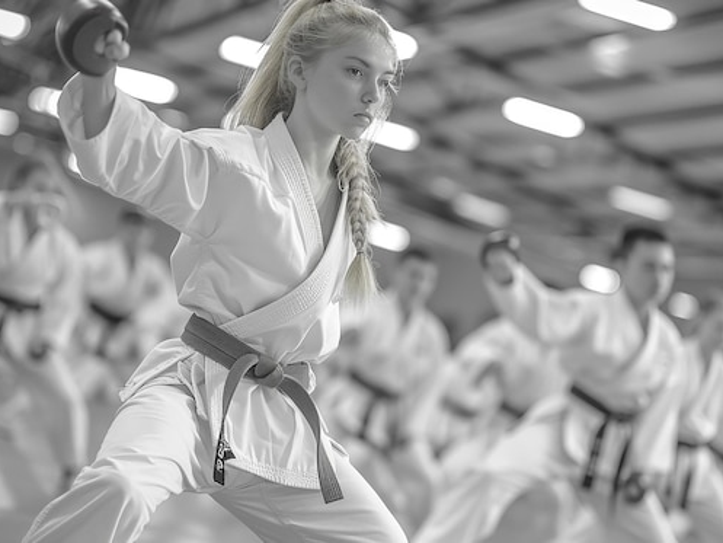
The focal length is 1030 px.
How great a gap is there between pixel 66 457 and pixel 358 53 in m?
4.26

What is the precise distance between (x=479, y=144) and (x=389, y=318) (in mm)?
9689

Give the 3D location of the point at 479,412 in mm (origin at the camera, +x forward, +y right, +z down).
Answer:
(9797, 1119, 1340)

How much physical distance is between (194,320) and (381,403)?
16.9ft

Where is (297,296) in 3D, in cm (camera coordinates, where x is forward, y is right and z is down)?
(240, -15, 6)

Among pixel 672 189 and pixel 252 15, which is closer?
pixel 252 15

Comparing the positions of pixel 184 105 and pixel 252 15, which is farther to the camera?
pixel 184 105

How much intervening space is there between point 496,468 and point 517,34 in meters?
8.18

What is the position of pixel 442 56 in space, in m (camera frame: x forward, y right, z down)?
(13.37, 1.06, -2.79)

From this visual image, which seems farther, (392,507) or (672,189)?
(672,189)

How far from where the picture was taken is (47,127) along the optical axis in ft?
72.3

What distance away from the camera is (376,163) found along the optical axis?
21.2 m

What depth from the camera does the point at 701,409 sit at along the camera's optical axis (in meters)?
6.82

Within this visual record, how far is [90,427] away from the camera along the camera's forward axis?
28.0 ft

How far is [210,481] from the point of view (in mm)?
2349

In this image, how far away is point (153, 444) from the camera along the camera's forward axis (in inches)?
85.0

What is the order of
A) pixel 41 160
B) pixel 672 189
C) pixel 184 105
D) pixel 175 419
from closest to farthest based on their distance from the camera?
pixel 175 419
pixel 41 160
pixel 672 189
pixel 184 105

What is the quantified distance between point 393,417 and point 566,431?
2555 millimetres

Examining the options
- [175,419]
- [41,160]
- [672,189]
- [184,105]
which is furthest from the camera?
[184,105]

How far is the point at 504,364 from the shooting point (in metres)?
8.62

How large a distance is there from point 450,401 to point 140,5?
274 inches

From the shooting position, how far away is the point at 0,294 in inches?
259

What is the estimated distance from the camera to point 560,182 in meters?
18.2
